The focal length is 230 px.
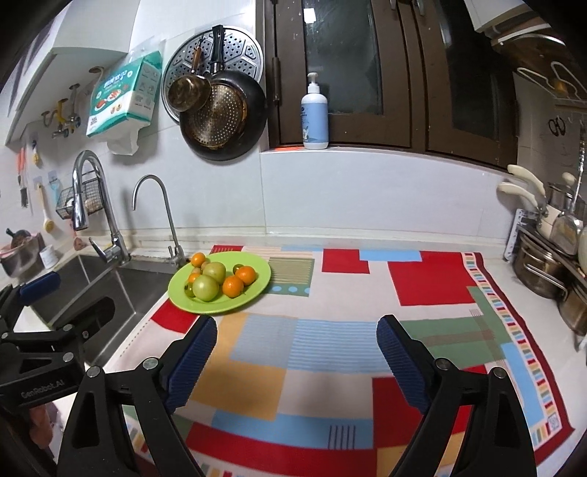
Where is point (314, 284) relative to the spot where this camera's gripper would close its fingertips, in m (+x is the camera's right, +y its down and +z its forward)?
(0.034, 0.027, 0.318)

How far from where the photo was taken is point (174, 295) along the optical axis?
1.291ft

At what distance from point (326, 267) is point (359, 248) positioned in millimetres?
105

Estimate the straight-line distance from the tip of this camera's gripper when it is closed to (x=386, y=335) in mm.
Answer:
53

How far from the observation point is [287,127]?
0.510 m

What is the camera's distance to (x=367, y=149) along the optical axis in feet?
1.577

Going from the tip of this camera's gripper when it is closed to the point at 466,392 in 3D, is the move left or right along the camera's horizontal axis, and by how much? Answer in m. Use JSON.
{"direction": "right", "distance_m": 0.061}

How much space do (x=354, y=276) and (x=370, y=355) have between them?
20.5 cm

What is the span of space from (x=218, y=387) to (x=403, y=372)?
25.4cm

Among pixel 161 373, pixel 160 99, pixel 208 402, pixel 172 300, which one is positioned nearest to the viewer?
pixel 161 373

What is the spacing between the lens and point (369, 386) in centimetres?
24.0

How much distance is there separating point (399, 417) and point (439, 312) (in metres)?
0.222

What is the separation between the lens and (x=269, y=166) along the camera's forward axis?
49.8 centimetres

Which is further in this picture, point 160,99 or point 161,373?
point 160,99

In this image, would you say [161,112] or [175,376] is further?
[161,112]

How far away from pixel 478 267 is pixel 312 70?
66.2 cm

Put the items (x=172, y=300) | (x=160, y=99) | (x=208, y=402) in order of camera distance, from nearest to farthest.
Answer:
(x=208, y=402) → (x=172, y=300) → (x=160, y=99)

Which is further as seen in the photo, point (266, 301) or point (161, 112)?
point (161, 112)

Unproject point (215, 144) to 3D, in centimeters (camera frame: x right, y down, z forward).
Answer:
(-18.5, -24.5, 44.8)

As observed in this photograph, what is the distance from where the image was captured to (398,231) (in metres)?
0.524

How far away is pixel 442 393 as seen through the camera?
0.174ft

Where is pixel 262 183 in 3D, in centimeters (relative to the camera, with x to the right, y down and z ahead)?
(-8.2, -16.6, 52.1)

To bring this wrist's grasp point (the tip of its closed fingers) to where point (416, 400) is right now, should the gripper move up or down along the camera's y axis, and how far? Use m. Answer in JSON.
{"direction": "down", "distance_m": 0.019}

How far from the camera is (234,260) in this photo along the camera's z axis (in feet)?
1.702

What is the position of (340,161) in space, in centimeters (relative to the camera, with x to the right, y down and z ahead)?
(9.8, -20.3, 47.0)

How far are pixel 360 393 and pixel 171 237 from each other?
0.642m

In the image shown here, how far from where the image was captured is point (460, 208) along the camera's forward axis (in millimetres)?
463
